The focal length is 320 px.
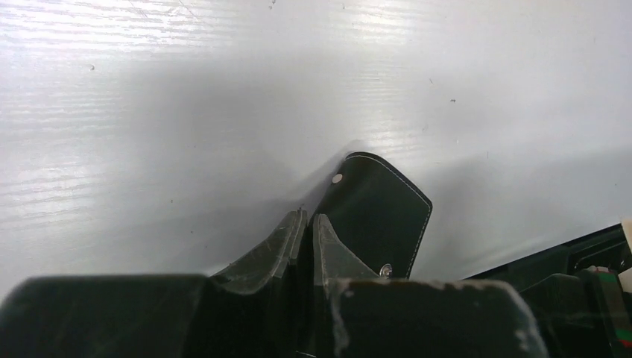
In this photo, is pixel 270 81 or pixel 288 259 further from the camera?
pixel 270 81

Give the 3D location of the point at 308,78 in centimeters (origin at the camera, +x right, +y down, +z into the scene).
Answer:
(-0.6, -5.2, 16.2)

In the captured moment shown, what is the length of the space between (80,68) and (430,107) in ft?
0.581

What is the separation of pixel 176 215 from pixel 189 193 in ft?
0.041

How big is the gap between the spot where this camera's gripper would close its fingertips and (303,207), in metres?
0.033

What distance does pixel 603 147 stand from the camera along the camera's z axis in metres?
0.292

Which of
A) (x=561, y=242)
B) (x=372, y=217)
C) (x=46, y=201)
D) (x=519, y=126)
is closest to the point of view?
(x=46, y=201)

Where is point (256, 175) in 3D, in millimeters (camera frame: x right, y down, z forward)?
(-33, -4, 165)

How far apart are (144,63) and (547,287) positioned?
0.669ft

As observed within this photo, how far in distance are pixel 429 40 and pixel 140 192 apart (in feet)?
0.565

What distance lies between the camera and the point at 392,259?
19.1 cm

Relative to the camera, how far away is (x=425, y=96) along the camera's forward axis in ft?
0.639

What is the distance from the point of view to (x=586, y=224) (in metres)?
0.320

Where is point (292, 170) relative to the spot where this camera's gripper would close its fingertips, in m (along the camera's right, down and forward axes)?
(-0.010, -0.023, 0.023)

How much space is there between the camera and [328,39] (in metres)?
0.160

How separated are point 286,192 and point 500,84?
163 mm

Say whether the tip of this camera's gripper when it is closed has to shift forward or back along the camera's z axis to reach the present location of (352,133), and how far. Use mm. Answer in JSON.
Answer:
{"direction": "forward", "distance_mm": 32}

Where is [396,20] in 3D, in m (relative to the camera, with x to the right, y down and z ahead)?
(0.041, -0.087, 0.172)

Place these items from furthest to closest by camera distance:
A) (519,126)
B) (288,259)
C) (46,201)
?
(519,126) → (46,201) → (288,259)

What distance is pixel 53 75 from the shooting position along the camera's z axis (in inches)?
4.75

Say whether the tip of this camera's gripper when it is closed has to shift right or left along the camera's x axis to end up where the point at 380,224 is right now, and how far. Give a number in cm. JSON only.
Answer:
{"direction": "right", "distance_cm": 3.8}

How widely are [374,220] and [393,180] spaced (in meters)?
0.025

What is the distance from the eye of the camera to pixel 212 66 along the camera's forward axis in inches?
5.59

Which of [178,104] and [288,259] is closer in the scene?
[288,259]

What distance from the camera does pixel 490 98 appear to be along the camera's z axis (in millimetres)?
217

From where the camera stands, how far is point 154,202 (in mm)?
148

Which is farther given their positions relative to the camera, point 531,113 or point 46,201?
point 531,113
